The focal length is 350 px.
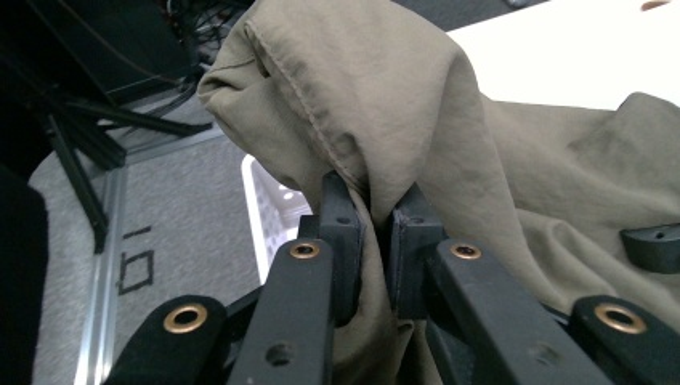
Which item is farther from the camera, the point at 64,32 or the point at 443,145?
the point at 64,32

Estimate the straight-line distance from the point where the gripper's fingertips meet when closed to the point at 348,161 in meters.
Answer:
0.020

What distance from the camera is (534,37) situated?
0.439 meters

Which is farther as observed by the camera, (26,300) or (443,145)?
(26,300)

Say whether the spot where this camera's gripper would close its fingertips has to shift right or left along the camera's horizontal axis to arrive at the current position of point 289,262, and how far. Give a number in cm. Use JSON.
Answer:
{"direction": "left", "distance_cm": 2.0}

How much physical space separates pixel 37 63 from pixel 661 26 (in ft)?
4.757

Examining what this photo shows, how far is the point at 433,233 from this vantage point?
82mm

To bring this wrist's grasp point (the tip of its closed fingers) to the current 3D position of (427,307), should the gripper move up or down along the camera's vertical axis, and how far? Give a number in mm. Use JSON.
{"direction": "down", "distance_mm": 25}

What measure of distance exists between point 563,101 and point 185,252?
3.434 ft

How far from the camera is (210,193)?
118.3 cm

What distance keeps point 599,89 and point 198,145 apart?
1247 millimetres

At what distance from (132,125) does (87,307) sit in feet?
2.085

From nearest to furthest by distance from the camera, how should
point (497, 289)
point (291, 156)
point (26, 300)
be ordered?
point (497, 289), point (291, 156), point (26, 300)

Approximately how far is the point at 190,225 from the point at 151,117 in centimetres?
47.0

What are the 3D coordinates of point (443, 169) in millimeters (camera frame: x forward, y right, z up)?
(124, 37, 8)

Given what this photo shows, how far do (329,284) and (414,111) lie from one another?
56 millimetres

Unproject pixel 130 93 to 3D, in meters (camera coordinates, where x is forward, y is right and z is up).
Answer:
(1.376, -0.833, 0.393)

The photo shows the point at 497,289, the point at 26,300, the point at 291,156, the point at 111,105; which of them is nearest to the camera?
the point at 497,289

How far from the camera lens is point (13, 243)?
3.393 feet

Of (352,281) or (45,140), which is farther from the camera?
(45,140)

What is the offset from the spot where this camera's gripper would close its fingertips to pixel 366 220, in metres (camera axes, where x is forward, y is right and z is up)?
(-0.021, -0.003, -0.005)

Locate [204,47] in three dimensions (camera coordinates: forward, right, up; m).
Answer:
(1.652, -0.647, 0.693)

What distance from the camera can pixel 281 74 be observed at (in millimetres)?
95

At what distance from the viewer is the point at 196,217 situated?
1.139 meters

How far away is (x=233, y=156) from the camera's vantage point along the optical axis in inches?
49.42

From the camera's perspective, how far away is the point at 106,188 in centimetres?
126.1

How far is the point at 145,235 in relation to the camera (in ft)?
3.727
